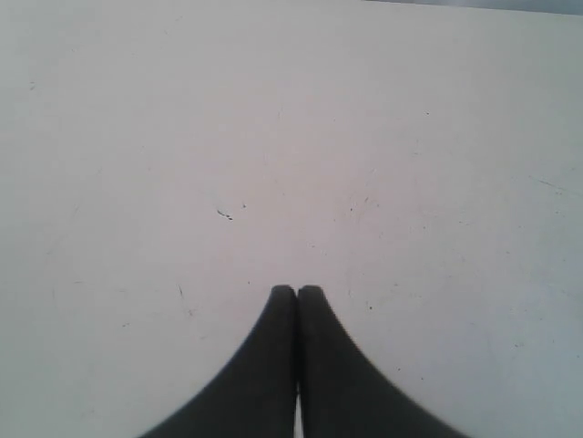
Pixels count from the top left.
Determine the distance from point [15, 317] to point [51, 271]. Give it in cm.
3.3

How much farther from the camera is point [39, 46] than point [15, 317] (cm)?
23.2

what depth is point [252, 84] at
Give it in cm.
46.6

